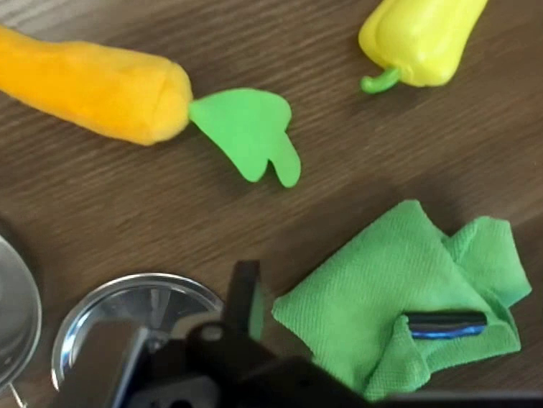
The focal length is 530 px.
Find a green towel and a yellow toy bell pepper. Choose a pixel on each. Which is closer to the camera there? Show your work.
Green towel: at (405, 268), depth ≈ 27.4 cm
Yellow toy bell pepper: at (414, 32), depth ≈ 24.0 cm
Compare the depths: 24.0 < 27.4
Closer to the camera: yellow toy bell pepper
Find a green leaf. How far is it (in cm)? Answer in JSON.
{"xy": [242, 116], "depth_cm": 24.5}
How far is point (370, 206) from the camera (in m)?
0.298
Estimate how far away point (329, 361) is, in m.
0.287
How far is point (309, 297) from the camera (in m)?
0.279
